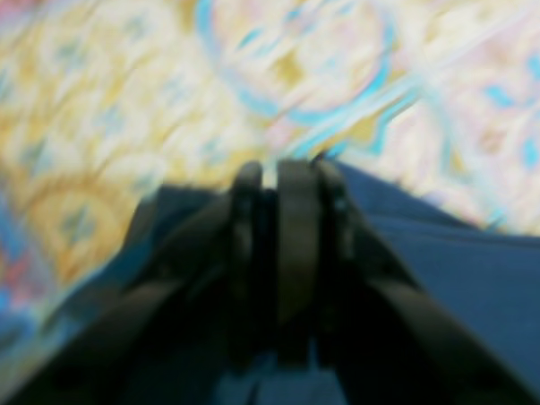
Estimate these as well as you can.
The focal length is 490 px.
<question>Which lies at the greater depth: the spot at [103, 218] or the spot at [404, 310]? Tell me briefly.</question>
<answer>The spot at [103, 218], by depth.</answer>
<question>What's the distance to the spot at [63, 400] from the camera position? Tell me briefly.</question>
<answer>5.7cm, roughly.</answer>
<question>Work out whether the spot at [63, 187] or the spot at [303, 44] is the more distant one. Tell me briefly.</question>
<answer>Farther: the spot at [303, 44]</answer>
